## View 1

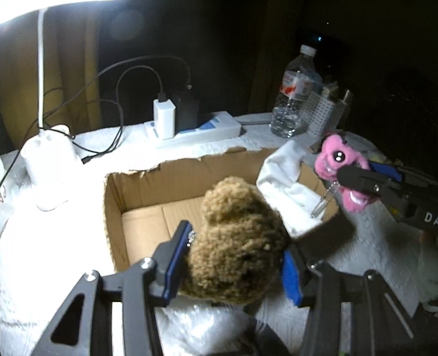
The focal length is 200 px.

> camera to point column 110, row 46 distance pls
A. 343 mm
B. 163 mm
A.
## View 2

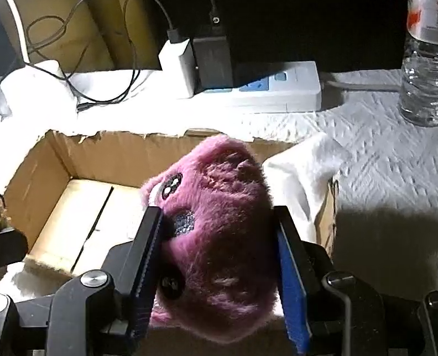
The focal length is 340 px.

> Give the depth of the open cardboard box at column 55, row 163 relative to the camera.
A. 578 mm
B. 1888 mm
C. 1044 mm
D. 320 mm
D.
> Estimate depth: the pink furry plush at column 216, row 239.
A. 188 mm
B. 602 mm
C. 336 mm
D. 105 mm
D.
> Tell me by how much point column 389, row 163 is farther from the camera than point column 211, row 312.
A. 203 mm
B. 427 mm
A.
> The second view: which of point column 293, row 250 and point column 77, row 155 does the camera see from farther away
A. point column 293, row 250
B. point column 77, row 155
B.
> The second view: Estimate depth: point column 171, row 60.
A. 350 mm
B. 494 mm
A.
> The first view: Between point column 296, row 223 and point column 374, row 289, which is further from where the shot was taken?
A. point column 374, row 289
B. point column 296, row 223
B.
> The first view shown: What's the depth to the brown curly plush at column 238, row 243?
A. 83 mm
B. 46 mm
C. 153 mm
A.
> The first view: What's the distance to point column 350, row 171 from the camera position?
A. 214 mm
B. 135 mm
B.
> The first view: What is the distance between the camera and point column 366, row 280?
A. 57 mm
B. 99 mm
A.
